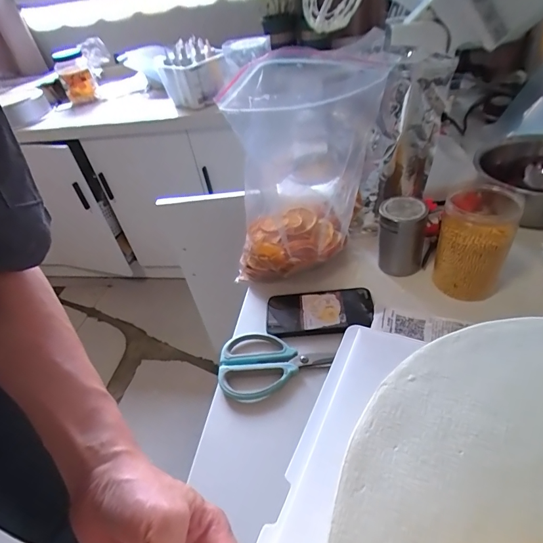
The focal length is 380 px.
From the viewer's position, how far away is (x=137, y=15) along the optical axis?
1.808 meters

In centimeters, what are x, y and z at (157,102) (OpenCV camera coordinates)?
(-46.0, -68.6, 152.8)

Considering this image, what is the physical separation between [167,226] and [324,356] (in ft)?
3.562

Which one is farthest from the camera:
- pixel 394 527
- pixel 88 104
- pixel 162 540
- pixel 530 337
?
pixel 88 104

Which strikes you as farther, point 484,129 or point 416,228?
point 484,129

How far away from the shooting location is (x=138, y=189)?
4.570ft

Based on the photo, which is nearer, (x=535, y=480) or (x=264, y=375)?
(x=535, y=480)

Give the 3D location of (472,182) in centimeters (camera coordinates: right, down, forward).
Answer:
(30.8, -13.6, 57.8)

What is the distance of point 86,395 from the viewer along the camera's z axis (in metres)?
0.297

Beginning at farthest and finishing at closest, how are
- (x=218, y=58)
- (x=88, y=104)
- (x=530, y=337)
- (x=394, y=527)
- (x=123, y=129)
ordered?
(x=88, y=104), (x=123, y=129), (x=218, y=58), (x=530, y=337), (x=394, y=527)

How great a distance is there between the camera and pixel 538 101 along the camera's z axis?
2.937ft

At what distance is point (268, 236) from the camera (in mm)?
580

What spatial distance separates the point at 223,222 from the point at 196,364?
0.605 meters

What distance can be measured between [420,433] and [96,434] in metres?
0.232

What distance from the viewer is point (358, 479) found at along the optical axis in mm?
160

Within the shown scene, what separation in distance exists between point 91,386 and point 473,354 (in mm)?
276

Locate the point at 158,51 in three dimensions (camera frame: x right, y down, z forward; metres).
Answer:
(-0.435, -0.847, 1.453)

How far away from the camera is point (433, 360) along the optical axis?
193 millimetres

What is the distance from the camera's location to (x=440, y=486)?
15.3 cm

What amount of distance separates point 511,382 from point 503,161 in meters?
0.650

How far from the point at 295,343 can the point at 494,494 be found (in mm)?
352

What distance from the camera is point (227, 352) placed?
49.4 cm

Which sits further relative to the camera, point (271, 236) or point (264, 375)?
point (271, 236)
